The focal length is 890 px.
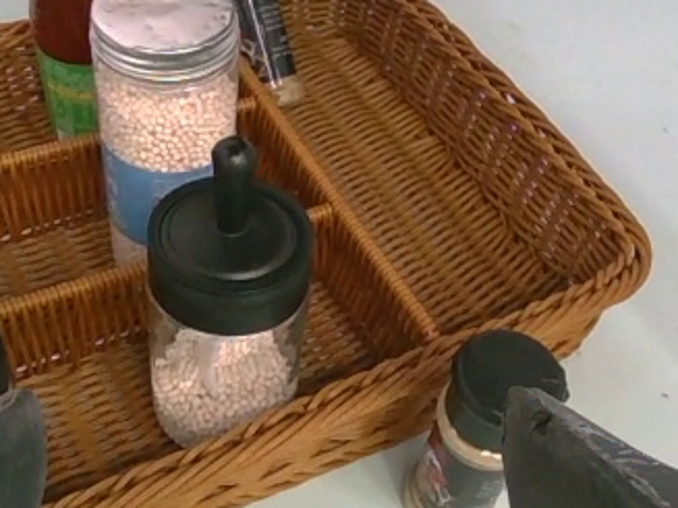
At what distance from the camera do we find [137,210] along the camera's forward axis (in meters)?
0.395

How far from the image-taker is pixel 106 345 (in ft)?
1.351

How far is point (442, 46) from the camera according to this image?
0.519 metres

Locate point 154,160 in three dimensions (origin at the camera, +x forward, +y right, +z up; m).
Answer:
(0.370, -0.077, 0.038)

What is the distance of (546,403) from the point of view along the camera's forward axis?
13.4cm

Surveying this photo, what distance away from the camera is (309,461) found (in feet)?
1.245

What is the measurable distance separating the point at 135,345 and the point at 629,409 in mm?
242

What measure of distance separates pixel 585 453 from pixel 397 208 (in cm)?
39.1

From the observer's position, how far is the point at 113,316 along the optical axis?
0.397m

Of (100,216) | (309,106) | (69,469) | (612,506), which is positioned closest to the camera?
(612,506)

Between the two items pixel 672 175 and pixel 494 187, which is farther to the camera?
pixel 672 175

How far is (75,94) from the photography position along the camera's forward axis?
0.436 m

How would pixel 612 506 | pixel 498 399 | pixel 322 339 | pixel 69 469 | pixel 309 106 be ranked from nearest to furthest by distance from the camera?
pixel 612 506, pixel 498 399, pixel 69 469, pixel 322 339, pixel 309 106

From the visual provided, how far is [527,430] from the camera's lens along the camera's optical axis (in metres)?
0.133

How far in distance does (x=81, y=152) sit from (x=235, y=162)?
0.546 feet

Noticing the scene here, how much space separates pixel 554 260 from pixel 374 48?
0.622 feet

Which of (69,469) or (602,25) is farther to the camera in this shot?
(602,25)

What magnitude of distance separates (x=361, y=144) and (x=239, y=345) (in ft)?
0.751

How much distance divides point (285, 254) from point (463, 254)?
0.595ft

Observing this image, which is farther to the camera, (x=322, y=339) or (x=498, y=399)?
(x=322, y=339)

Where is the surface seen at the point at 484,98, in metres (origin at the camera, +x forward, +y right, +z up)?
(0.499, 0.078, 0.084)

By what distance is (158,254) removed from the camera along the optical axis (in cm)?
31.8

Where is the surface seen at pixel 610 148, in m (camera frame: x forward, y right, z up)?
(0.569, 0.167, 0.065)
